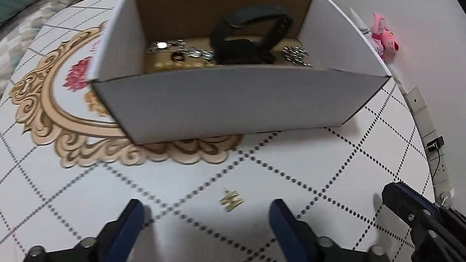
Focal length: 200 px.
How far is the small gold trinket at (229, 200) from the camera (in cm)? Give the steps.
Real span ≈ 1.3 cm
Edge pixels: (222, 206), (238, 193)
Span in the image = √((238 − 222)² + (206 − 193)²) = 21 px
Distance = focal length × real span ÷ span in the image = 200 × 1.3 ÷ 21 = 12.4 cm
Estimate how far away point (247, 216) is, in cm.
12.3
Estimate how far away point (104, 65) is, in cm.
8.5
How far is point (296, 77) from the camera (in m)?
0.087
